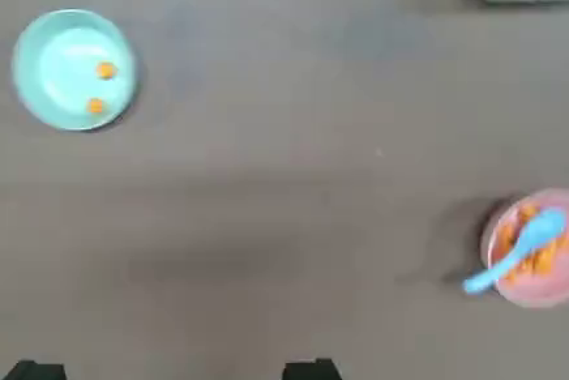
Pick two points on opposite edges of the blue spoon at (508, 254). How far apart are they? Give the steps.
Physical size ≈ 14.9 cm
Edges: (463, 289), (564, 213)
Apparent size = √((564 − 463)² + (289 − 213)²) = 126 px
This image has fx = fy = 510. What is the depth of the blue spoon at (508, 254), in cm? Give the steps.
Depth = focal length × physical size / apparent size = 510 × 14.9 / 126 = 60.3 cm
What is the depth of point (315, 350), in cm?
65.2
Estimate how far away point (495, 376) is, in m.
0.675
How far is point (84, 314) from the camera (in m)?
0.626
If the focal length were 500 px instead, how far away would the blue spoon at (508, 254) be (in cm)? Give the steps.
Depth = focal length × physical size / apparent size = 500 × 14.9 / 126 = 59.1 cm
